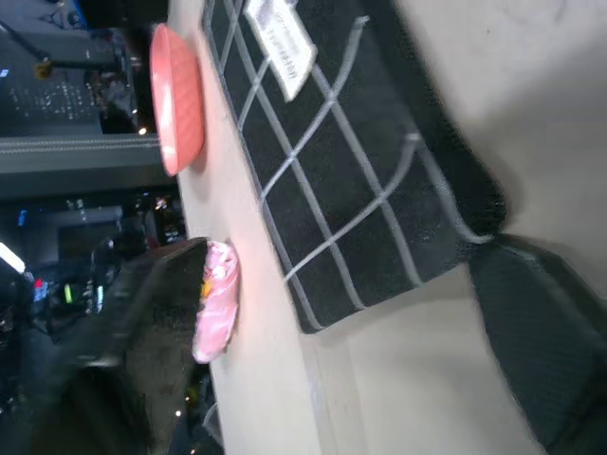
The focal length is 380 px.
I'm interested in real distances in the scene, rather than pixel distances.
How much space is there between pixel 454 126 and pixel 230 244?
0.795 feet

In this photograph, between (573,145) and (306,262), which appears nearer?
(573,145)

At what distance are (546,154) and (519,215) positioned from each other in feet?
0.045

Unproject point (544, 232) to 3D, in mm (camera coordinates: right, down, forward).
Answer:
(49, 1, 76)

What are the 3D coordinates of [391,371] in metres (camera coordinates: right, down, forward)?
(0.030, 0.048, 0.125)

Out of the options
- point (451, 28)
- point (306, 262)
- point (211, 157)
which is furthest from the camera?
point (211, 157)

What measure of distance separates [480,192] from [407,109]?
0.090ft

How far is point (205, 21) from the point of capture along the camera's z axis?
0.240 metres

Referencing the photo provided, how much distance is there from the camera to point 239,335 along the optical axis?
32.3cm

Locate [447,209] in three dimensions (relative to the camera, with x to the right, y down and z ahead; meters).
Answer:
(0.033, -0.004, 0.086)

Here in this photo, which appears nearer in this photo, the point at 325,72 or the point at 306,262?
the point at 325,72

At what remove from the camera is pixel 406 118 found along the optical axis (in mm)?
91

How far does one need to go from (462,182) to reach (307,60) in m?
0.075

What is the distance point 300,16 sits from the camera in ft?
0.435

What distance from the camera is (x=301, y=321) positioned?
0.551 ft

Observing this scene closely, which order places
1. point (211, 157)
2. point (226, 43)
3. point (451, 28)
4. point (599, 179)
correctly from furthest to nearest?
point (211, 157) → point (226, 43) → point (451, 28) → point (599, 179)

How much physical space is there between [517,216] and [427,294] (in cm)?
3.4

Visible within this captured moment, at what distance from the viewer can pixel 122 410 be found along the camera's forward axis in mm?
61

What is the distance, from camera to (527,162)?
77mm

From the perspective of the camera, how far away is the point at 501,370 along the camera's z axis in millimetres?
78

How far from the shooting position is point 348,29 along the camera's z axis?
107 millimetres

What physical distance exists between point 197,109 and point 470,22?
311mm

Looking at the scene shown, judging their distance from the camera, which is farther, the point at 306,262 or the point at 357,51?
the point at 306,262
